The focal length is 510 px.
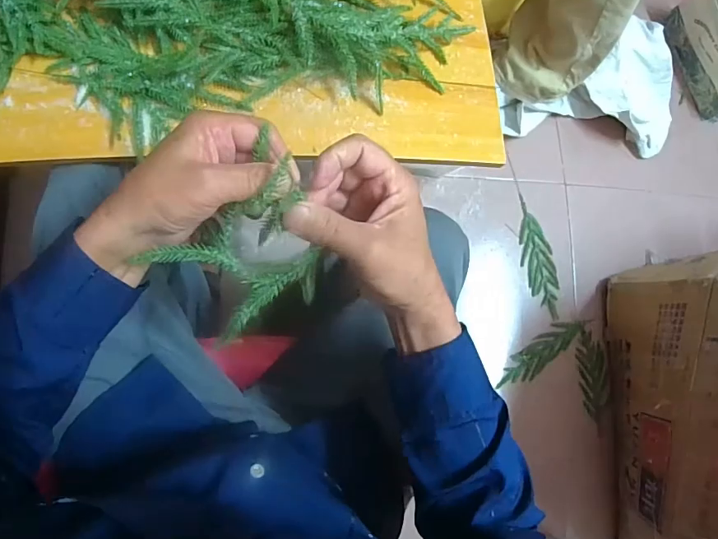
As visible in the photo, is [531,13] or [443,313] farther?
[531,13]

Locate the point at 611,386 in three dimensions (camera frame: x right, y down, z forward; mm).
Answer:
(570, 266, 1019)

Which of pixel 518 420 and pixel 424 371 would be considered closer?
pixel 424 371

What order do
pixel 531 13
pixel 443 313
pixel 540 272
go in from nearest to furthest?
pixel 443 313 < pixel 531 13 < pixel 540 272

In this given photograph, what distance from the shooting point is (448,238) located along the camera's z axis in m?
0.505

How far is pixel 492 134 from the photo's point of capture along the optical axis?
48.5 cm

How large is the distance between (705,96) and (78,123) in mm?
1499

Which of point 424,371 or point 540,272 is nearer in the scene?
point 424,371

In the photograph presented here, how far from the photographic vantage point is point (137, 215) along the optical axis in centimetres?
28.3

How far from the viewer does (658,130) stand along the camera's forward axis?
1.095 meters

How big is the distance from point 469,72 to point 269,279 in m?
0.311

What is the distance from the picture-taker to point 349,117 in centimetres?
45.9

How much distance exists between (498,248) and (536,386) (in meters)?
0.301

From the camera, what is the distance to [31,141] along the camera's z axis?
402 millimetres

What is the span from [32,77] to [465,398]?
1.658 ft

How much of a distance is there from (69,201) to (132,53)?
0.156 meters

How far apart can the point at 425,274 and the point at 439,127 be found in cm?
19.8

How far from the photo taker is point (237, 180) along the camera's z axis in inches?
11.50

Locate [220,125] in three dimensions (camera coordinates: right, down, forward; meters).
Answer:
(-0.087, -0.091, 0.305)

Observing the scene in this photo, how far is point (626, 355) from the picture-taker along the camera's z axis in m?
0.952

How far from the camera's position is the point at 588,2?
0.730m

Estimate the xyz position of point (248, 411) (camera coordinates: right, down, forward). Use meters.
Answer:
(-0.103, 0.135, 0.460)

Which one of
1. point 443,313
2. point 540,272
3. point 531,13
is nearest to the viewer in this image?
point 443,313
